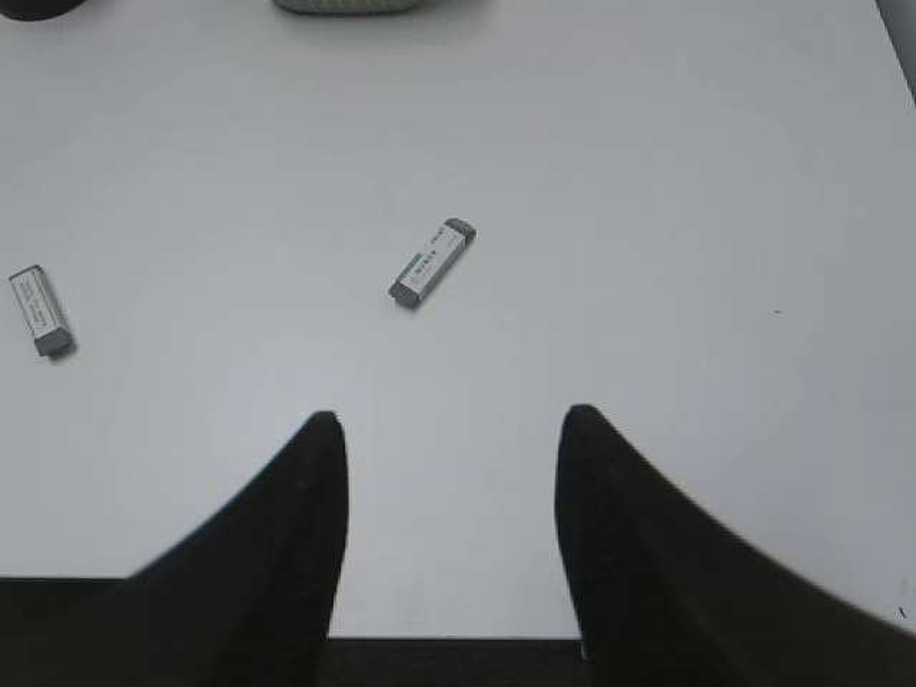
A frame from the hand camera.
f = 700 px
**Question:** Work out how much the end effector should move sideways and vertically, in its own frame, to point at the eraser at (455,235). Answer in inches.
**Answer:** Move the gripper 0.2 in right and 1.8 in down.

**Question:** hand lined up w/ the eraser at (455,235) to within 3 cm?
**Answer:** No.

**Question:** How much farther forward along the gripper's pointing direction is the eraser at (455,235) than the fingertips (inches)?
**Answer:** It's 10.7 in.

